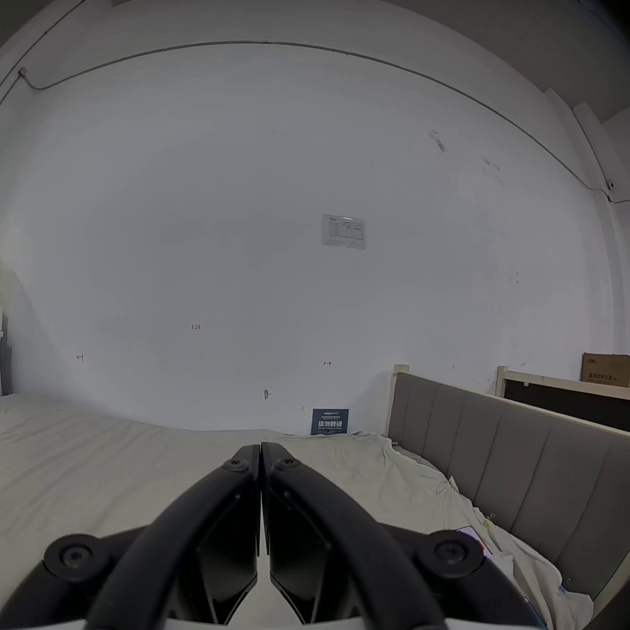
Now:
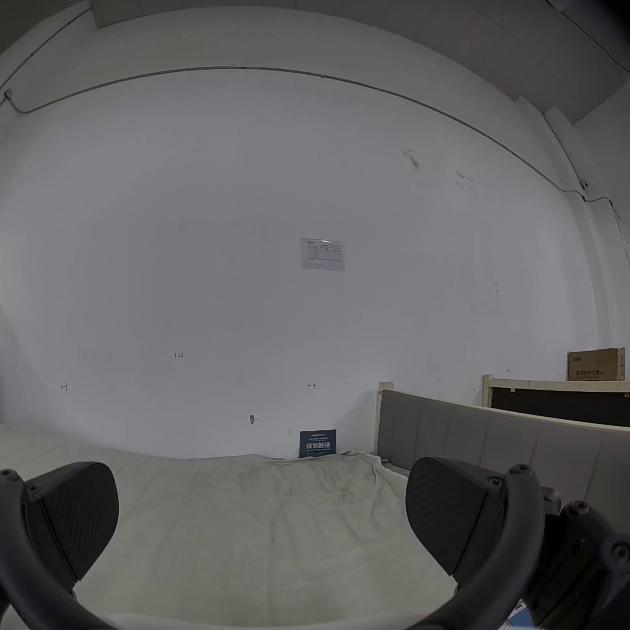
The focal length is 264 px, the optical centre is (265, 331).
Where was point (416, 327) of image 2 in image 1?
[434, 311]
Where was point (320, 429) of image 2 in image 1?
[333, 408]
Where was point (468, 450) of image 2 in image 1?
[479, 439]
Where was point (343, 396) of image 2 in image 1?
[358, 376]
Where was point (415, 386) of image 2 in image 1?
[430, 371]
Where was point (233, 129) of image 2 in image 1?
[255, 104]
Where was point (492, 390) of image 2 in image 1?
[506, 382]
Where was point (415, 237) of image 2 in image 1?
[438, 221]
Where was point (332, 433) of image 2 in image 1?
[345, 412]
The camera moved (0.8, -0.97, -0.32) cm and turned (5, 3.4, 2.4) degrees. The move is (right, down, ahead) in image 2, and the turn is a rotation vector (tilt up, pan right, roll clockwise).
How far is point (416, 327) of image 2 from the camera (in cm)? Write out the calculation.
Match in image 1: (434, 311)
Lens distortion: too large to triangulate
Depth by eye ≈ 125.5 cm
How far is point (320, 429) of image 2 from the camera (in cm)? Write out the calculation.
Match in image 1: (333, 408)
Lens distortion: small
Without the rotation = (333, 408) rotated by (-5, -3.4, -2.4) degrees = (322, 430)
Disparity in x = 322 − 320 = 2 px, too small to triangulate
Depth by eye ≈ 116.4 cm
